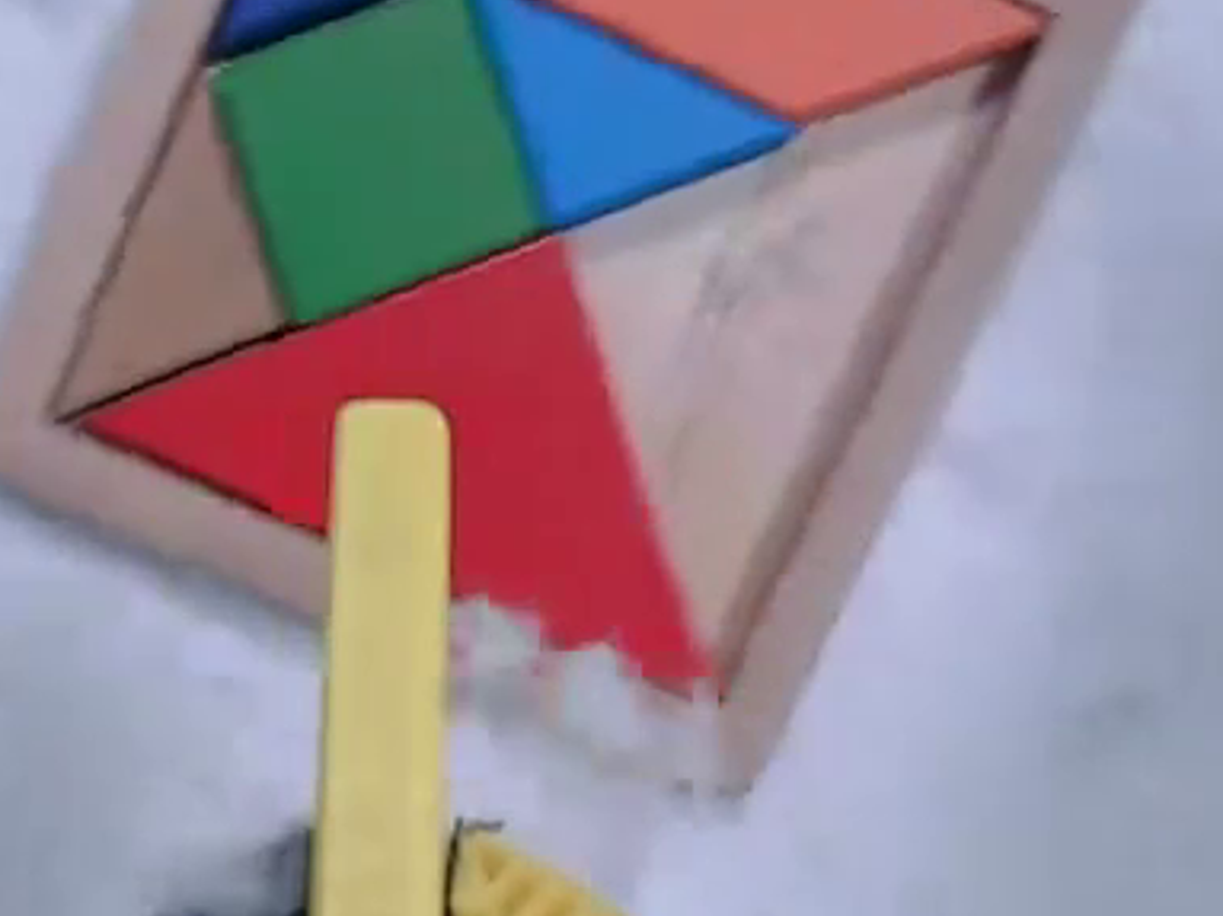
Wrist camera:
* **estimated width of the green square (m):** 0.036
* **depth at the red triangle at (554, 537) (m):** 0.205
